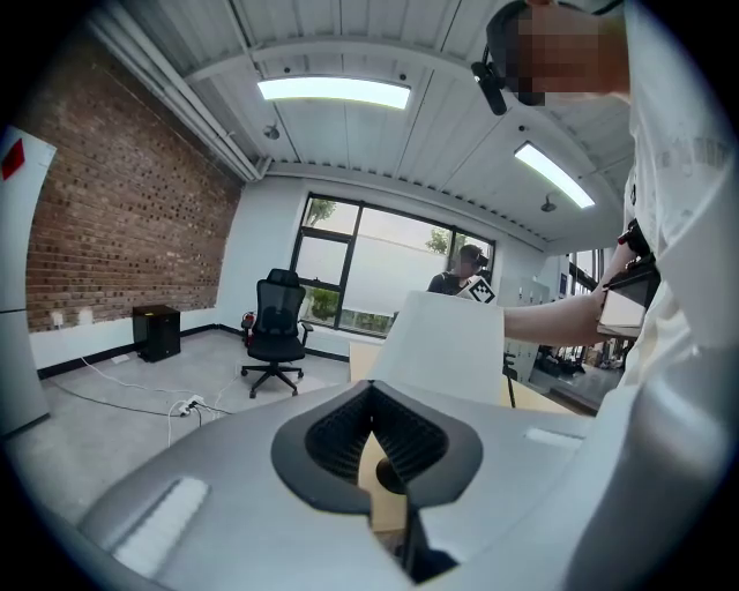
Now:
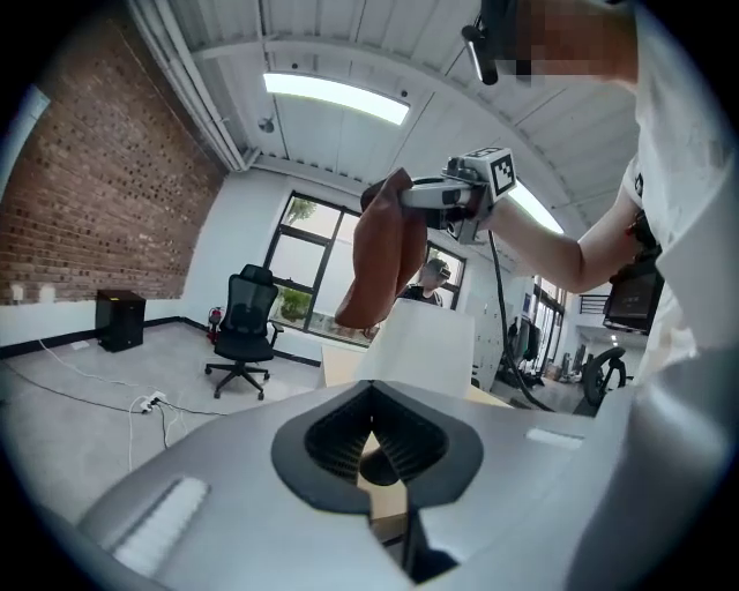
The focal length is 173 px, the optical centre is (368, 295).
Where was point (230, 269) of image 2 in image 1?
[257, 275]
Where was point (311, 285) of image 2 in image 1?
[337, 283]
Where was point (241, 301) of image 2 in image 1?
[271, 305]
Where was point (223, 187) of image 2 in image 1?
[241, 198]
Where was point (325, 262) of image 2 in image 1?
[349, 259]
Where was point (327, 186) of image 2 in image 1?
[342, 183]
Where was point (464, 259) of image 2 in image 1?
[493, 241]
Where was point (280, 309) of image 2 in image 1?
[310, 309]
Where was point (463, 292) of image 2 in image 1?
[495, 277]
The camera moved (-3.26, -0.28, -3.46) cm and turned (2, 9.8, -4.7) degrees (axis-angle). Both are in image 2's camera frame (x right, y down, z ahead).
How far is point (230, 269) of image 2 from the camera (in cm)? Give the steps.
Match in image 1: (257, 275)
Lens distortion: too large to triangulate
Depth by eye ~ 215.7 cm
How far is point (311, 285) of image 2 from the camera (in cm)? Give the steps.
Match in image 1: (337, 283)
Lens distortion: small
With the camera's turn undone = (337, 283) rotated by (-2, -9.8, 4.7) degrees = (306, 285)
Shift in x = 306 - 311 = -5 px, too small to triangulate
Depth by eye ~ 269.6 cm
